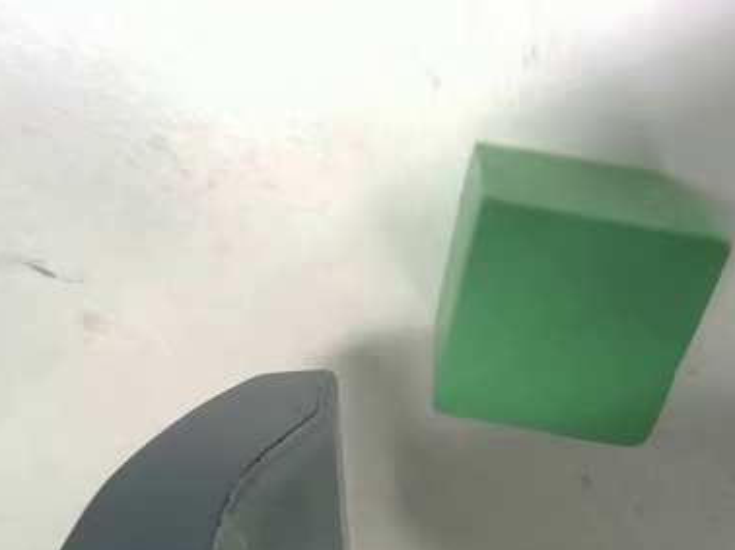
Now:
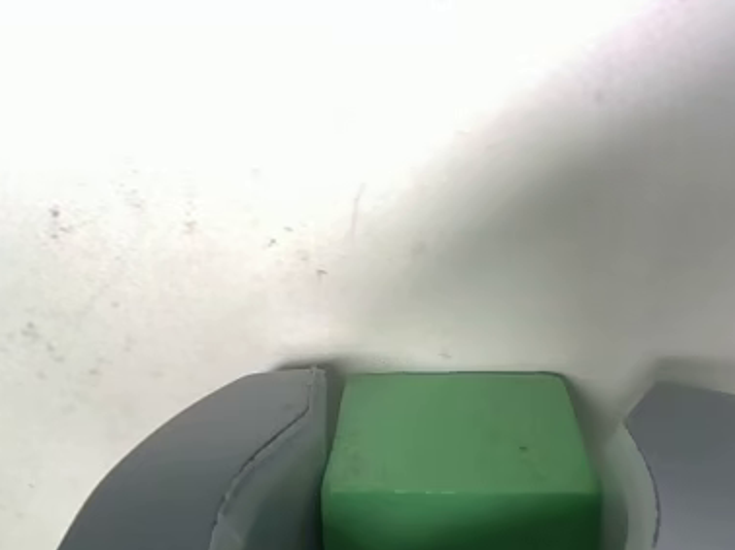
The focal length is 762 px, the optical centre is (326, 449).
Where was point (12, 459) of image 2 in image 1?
[130, 276]
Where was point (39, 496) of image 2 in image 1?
[152, 314]
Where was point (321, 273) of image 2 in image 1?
[439, 83]
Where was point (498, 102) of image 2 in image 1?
out of view
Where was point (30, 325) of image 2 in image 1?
[158, 137]
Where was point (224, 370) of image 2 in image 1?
[338, 183]
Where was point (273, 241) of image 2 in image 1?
[396, 51]
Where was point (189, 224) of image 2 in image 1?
[318, 33]
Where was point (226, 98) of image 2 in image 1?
out of view
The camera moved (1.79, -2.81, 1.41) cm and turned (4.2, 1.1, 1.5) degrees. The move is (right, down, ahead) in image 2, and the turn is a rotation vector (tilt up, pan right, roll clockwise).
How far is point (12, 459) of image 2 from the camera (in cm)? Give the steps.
Same point in image 1: (130, 276)
Lens distortion: small
With the camera's turn undone = (130, 276) rotated by (-4.2, -1.1, -1.5) degrees = (113, 338)
Parallax in y = 338 - 459 = -121 px
Pixels from centre = 338 - 449 = -111 px
Depth = (focal length * move down - pixels from centre * move ahead) / parallax = (762 * (-2.81) - (-111) * 1.41) / (-121) = (-2141.22 - (-156.51)) / (-121) = -1984.71 / (-121) = 16.4 cm
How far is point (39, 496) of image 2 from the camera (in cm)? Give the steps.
Same point in image 1: (152, 314)
Lens distortion: small
With the camera's turn undone = (152, 314) rotated by (-4.2, -1.1, -1.5) degrees = (136, 375)
Parallax in y = 375 - 496 = -121 px
Pixels from centre = 375 - 449 = -74 px
Depth = (focal length * move down - pixels from centre * move ahead) / parallax = (762 * (-2.81) - (-74) * 1.41) / (-121) = (-2141.22 - (-104.34)) / (-121) = -2036.88 / (-121) = 16.8 cm
